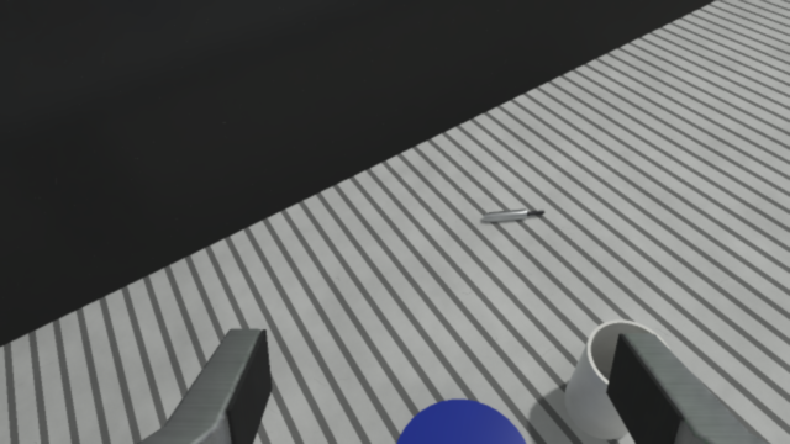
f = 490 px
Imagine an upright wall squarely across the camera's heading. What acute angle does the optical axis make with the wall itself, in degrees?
41°

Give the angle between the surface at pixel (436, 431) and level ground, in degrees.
0°

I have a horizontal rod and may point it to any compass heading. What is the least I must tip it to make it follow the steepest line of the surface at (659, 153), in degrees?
0°

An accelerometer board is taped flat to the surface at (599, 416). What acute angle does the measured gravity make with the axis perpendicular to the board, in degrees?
90°

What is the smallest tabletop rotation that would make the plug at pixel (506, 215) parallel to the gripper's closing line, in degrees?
3°

